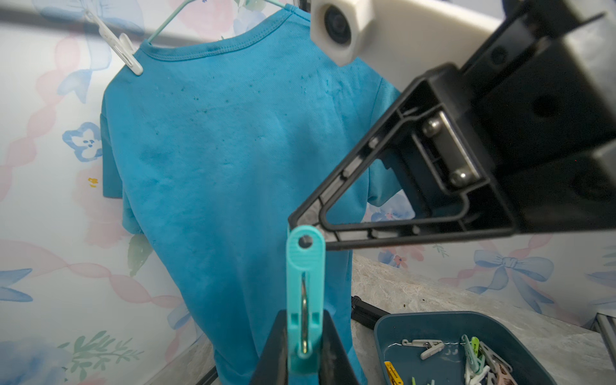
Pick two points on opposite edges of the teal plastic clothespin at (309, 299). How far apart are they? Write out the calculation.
Physical size ≈ 1.3 cm
Edge pixels: (286, 299), (323, 299)
Size in the image = 323 - 286 = 37 px
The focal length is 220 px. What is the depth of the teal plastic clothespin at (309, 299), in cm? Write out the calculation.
Depth = focal length · physical size / size in the image = 220 · 1.3 / 37 = 7.7 cm
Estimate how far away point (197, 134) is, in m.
0.307
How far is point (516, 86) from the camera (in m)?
0.066
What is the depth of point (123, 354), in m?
0.431
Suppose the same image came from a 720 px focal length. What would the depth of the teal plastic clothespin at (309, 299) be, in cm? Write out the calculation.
Depth = focal length · physical size / size in the image = 720 · 1.3 / 37 = 25.3 cm
